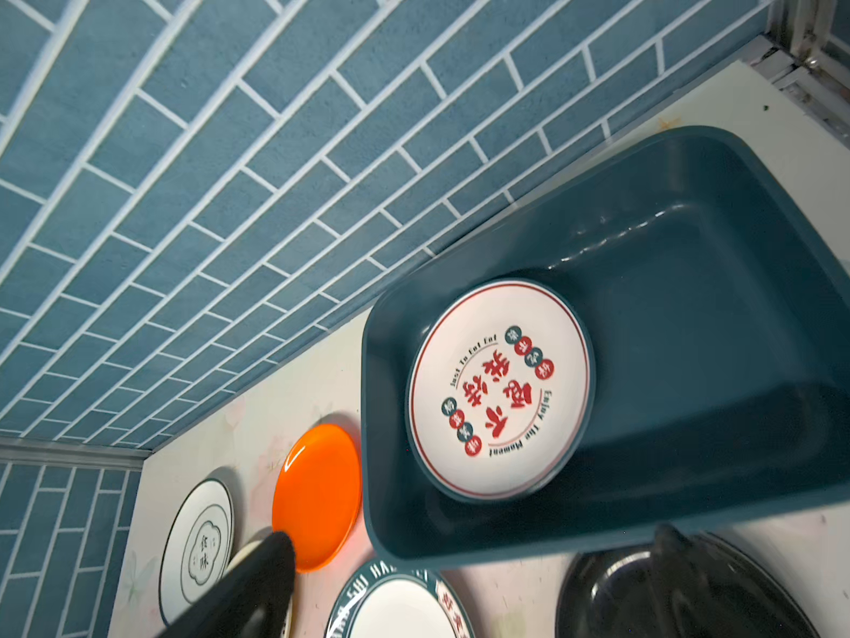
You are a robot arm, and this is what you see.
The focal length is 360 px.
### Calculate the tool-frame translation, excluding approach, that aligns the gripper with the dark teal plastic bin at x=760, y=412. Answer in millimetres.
right by 205 millimetres, then down by 67 millimetres

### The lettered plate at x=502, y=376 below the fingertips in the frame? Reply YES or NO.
NO

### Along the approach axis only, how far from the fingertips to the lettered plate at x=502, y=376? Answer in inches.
9 inches

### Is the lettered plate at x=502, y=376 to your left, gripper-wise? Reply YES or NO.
NO

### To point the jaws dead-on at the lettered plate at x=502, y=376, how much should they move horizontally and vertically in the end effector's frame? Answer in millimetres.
right by 39 millimetres, then down by 103 millimetres

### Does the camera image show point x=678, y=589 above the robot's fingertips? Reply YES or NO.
NO

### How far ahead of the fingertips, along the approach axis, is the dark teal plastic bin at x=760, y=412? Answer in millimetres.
138 millimetres

